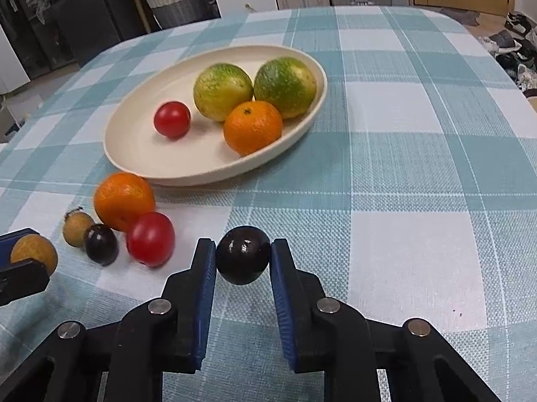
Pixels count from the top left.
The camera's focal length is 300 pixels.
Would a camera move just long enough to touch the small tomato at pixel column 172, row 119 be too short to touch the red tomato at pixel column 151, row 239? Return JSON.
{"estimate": "no"}

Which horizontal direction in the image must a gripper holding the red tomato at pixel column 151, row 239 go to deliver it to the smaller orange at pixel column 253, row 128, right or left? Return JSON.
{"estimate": "right"}

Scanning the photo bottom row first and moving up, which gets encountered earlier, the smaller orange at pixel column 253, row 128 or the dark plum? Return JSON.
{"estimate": "the dark plum"}

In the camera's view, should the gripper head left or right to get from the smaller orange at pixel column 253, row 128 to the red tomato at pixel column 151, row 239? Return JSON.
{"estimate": "left"}

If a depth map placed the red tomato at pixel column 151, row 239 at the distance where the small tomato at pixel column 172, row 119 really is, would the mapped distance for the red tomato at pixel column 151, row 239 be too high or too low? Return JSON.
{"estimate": "too high"}

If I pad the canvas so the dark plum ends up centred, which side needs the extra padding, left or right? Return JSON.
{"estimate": "left"}

